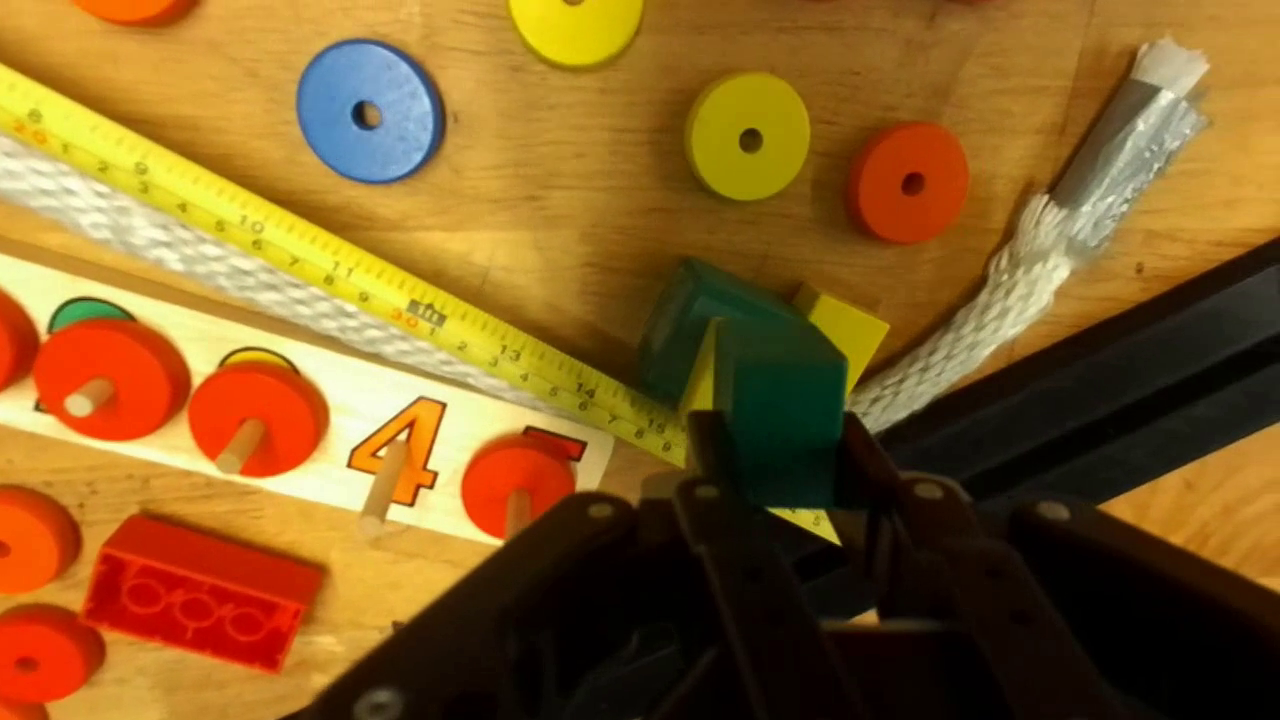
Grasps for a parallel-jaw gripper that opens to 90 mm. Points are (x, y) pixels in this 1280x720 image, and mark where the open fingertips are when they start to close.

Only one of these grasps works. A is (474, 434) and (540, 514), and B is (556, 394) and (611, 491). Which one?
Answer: A

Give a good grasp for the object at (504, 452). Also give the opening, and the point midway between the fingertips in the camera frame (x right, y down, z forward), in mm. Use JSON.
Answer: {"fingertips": [[478, 380], [536, 576]], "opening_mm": 75, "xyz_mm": [-44, 39, 239]}

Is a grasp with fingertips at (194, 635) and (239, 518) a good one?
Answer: Yes

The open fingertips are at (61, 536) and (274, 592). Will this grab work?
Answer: No

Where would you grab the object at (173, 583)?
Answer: [[83, 541], [342, 610]]

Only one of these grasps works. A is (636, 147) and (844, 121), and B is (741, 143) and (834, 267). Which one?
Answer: A

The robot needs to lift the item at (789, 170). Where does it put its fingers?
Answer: [[701, 224], [783, 38]]

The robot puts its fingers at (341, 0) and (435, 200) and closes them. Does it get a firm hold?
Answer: Yes

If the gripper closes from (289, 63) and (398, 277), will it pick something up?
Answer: No

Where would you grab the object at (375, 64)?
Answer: [[319, 7], [425, 204]]

